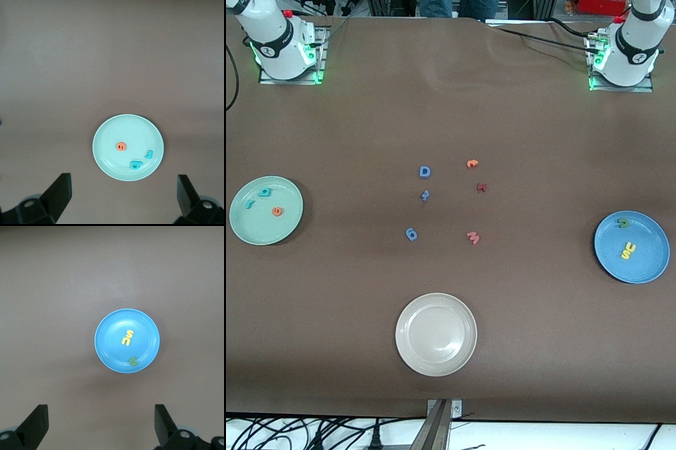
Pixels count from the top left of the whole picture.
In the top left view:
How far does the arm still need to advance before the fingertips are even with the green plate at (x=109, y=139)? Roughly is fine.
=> Close to 351 mm.
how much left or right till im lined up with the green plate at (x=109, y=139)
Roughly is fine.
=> Looks like 66 mm left.
